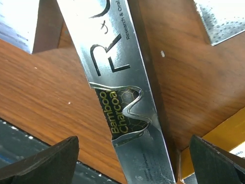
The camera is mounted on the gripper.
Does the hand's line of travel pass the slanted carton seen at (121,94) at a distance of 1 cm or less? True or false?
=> False.
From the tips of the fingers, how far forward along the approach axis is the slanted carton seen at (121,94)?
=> 0.026 m.
